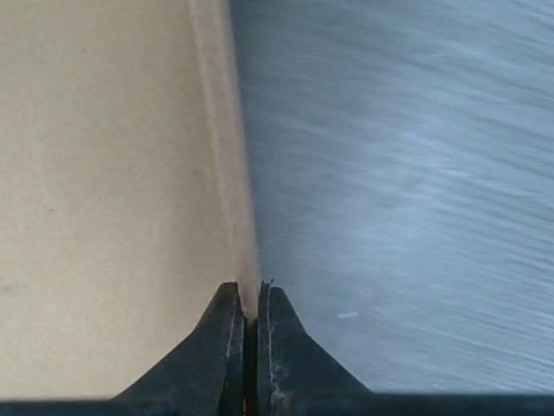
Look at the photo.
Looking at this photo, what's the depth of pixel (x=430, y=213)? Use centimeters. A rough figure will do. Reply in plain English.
Looks like 18cm.

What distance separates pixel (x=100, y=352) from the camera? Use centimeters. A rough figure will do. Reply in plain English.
Maybe 19cm.

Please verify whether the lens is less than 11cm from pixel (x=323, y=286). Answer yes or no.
No

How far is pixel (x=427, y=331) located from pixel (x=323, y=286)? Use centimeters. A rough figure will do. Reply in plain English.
About 4cm, straight-line.

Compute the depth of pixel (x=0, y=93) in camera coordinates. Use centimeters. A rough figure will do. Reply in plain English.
Estimated at 17cm.

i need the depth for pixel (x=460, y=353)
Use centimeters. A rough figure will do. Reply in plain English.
It's roughly 20cm from the lens.

